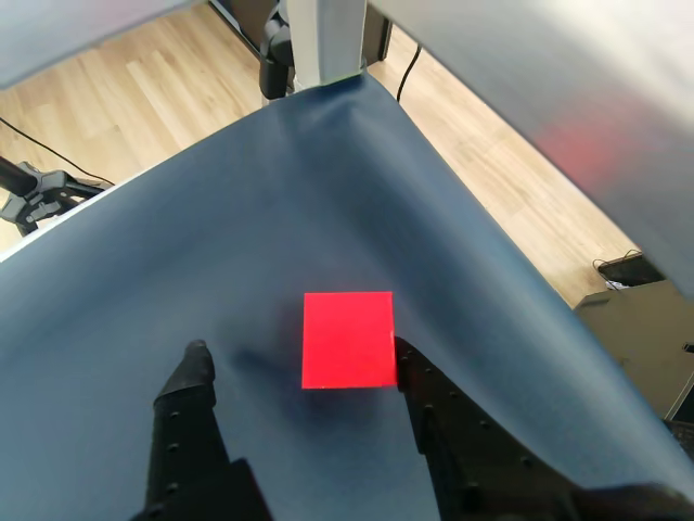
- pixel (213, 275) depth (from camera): 0.146 m.
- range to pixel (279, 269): 0.149 m.
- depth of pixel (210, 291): 0.144 m.
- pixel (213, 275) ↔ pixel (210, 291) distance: 0.009 m.
